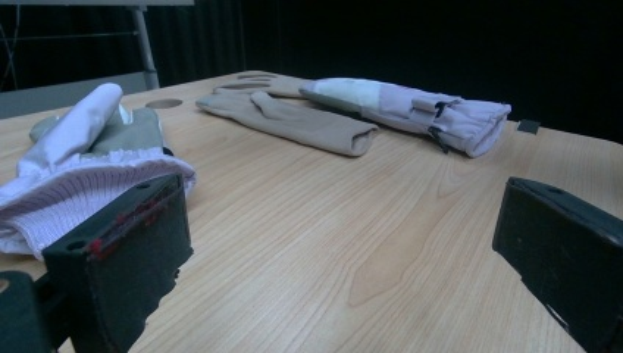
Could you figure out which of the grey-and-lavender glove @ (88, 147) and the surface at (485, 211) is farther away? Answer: grey-and-lavender glove @ (88, 147)
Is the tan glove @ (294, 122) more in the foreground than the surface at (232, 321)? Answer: Nope.
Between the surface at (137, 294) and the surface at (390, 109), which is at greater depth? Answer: surface at (390, 109)
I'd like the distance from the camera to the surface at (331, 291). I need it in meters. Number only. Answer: 0.166
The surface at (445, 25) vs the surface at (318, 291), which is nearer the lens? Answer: surface at (318, 291)
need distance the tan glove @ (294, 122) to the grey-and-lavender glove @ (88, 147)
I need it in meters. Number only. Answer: 0.195
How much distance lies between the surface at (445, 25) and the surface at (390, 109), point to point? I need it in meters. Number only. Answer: 0.402
